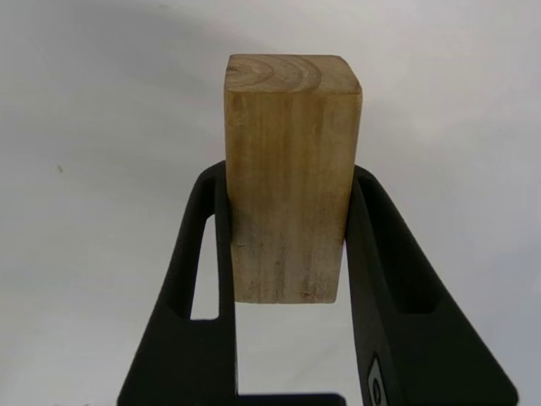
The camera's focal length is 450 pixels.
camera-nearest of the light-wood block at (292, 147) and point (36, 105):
light-wood block at (292, 147)
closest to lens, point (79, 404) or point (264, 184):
point (264, 184)
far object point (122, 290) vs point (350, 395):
point (350, 395)
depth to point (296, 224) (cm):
10.8
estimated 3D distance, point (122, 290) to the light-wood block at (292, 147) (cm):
16.6
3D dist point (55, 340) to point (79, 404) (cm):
5.2
